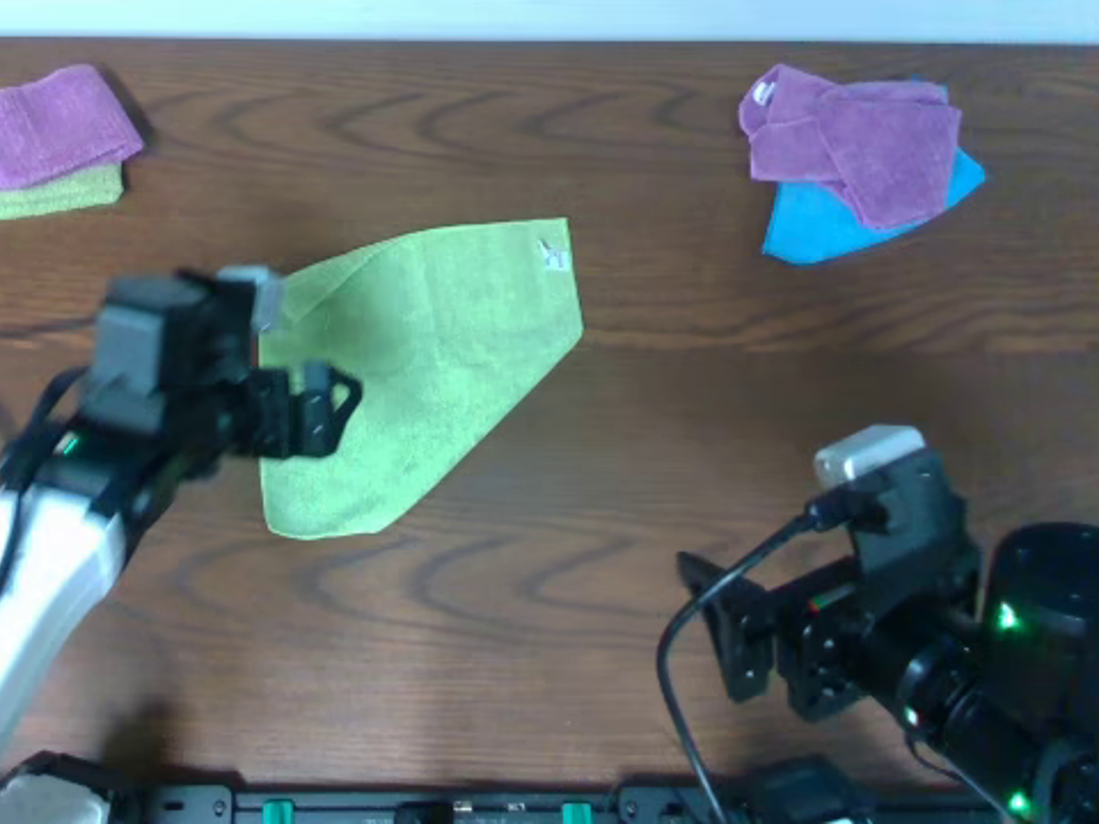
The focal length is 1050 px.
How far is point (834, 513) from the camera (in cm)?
58.6
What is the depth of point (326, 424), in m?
0.698
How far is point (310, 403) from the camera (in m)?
0.699
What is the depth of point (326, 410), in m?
0.697
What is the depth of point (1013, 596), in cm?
37.6
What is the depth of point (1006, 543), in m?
0.396
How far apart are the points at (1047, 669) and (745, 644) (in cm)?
13.5
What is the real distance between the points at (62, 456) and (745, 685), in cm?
36.3
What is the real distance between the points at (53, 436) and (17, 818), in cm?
22.7
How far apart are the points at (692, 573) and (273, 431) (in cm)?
28.7
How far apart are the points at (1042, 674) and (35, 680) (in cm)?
42.8
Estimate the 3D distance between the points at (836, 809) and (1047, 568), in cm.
35.5
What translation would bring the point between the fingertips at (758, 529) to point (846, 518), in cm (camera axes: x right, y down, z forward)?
4.8, -0.6, 0.1
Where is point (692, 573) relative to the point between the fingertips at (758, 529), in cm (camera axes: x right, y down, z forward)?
-4.5, 2.0, -2.8
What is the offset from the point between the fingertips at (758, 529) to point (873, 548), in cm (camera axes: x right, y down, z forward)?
5.8, 0.9, -1.1
